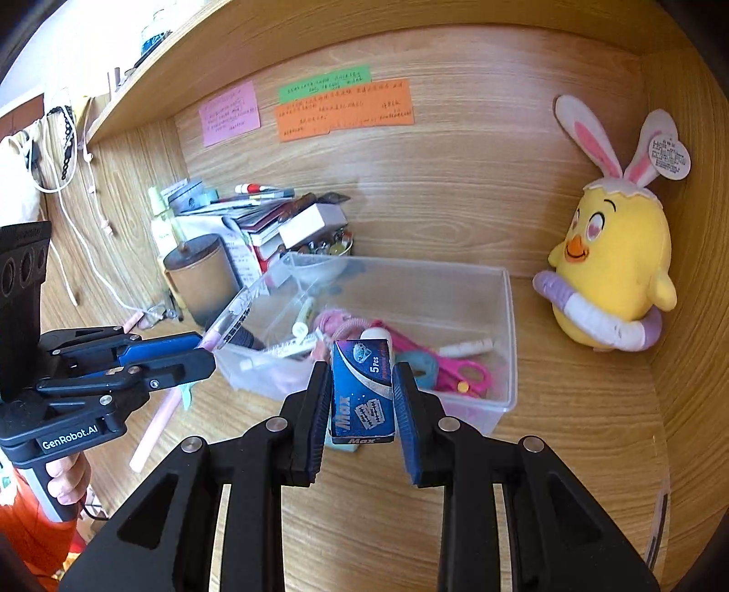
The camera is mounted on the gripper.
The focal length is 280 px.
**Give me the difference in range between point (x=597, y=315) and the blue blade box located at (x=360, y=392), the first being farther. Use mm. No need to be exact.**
~57 mm

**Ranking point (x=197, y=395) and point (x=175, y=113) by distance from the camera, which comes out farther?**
Point (x=175, y=113)

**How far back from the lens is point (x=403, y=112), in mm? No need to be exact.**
~291 mm

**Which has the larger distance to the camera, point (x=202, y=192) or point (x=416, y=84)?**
Point (x=202, y=192)

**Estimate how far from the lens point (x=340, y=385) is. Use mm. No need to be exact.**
~117 mm

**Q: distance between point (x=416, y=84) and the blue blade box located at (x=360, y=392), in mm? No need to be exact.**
~342 mm

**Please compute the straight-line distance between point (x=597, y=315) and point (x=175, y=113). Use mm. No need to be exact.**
~708 mm

